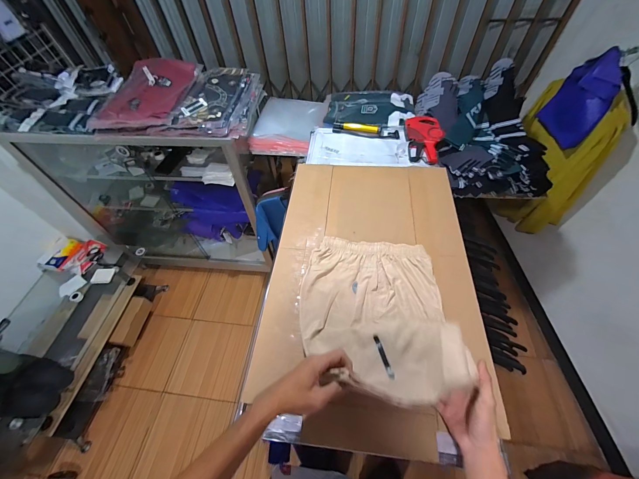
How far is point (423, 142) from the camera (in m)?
0.950
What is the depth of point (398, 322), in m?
0.505
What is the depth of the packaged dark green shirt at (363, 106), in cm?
114.3
